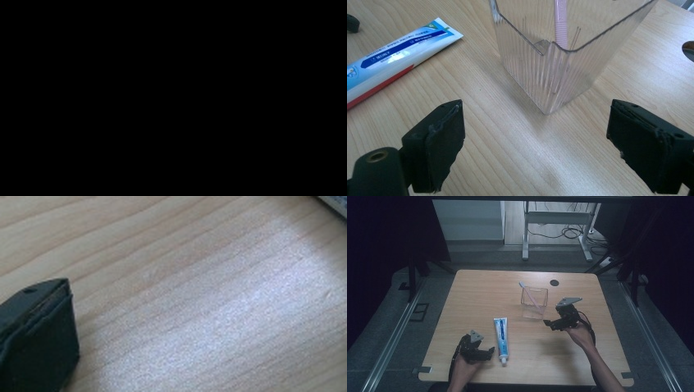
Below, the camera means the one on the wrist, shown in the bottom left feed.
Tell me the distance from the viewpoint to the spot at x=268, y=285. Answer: 11.1 cm
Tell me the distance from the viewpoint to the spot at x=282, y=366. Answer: 10.1 cm
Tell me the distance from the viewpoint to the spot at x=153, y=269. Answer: 11.6 cm
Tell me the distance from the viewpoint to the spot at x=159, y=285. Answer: 11.4 cm
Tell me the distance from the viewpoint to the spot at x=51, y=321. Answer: 8.1 cm
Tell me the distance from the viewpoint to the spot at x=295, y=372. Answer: 10.0 cm
